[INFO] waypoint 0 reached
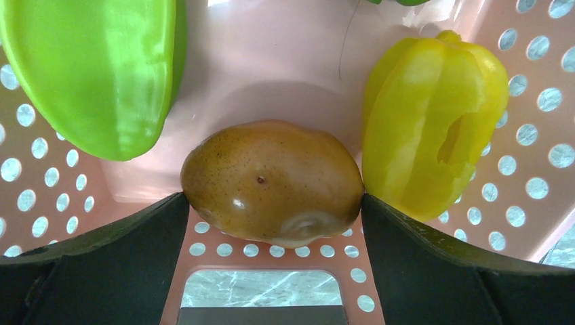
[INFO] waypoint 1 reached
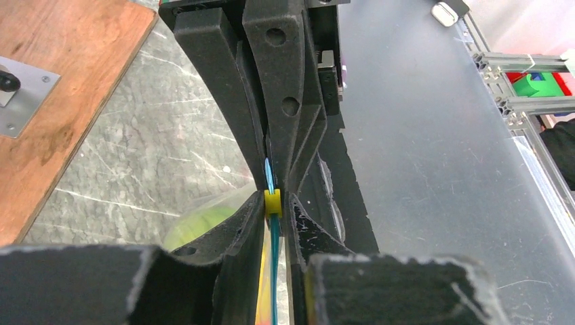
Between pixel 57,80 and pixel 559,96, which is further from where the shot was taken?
Pixel 559,96
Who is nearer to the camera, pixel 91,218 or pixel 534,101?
Pixel 91,218
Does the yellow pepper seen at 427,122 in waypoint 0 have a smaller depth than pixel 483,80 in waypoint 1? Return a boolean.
True
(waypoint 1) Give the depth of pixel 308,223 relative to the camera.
Approximately 4.0 inches
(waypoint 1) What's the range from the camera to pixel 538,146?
Approximately 23.7 inches
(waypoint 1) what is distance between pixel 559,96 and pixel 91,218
Approximately 37.9 inches
